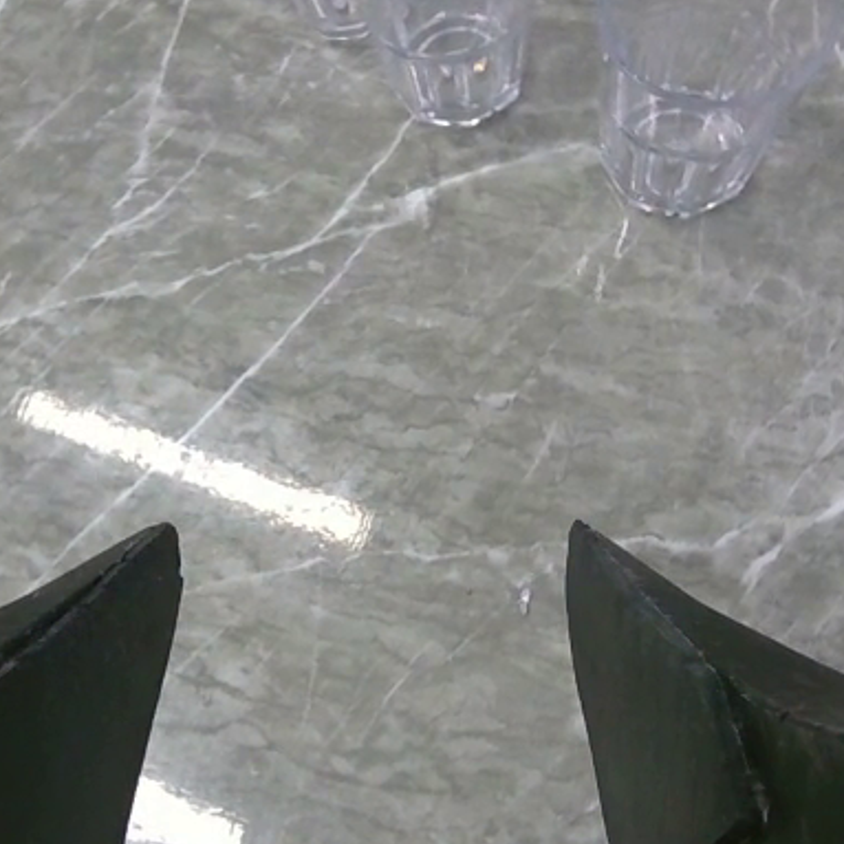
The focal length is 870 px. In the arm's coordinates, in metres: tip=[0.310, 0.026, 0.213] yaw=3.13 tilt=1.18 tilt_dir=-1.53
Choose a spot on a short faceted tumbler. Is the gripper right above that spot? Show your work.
Short faceted tumbler: pixel (721, 5)
Where the gripper would land: (463, 641)
Offset right in the picture ≈ 0.120 m
Offset up in the picture ≈ 0.262 m
Picture right, in the arm's axes = (cos(yaw), sin(yaw)) = (cos(3.13), sin(3.13)) = (-1.000, 0.012)
Picture up, in the arm's axes = (-sin(yaw), cos(yaw)) = (-0.012, -1.000)
Move = offset right * picture right + offset up * picture up = 0.120 * (-1.000, 0.012) + 0.262 * (-0.012, -1.000) = (-0.123, -0.261) m
Target = tip + move = (0.310, 0.026) + (-0.123, -0.261) = (0.187, -0.235) m
Distance to move = sqrt((-0.123)^2 + (-0.261)^2) = 0.289 m
Lined up (within 0.02 m)? 0.289 >= 0.02, so no
